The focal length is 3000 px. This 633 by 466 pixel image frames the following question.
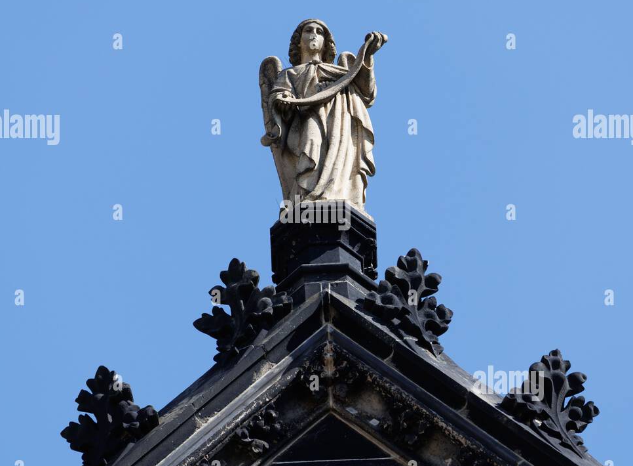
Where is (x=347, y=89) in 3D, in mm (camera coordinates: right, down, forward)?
(328, -1508, 31599)

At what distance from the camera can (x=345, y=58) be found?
105ft

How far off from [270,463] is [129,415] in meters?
1.43

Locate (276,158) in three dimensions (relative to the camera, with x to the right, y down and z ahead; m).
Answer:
(-0.42, -0.78, 31.32)

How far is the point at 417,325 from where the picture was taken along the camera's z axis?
29216 millimetres

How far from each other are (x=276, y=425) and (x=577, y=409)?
2.90 m

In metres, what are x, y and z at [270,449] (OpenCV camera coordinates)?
(-0.44, 2.05, 28.43)

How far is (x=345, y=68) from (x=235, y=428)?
16.8 feet

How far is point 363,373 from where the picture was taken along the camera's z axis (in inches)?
1134

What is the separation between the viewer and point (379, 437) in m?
28.5

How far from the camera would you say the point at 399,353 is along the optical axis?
2889 cm

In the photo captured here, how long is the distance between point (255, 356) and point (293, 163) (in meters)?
2.98

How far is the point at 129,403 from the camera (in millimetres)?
28791

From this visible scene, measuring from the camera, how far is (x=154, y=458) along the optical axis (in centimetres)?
2827

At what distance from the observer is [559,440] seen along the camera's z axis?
2832 cm

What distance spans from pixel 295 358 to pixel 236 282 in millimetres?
1178

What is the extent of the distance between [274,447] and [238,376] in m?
0.82

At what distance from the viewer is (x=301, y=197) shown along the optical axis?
3102cm
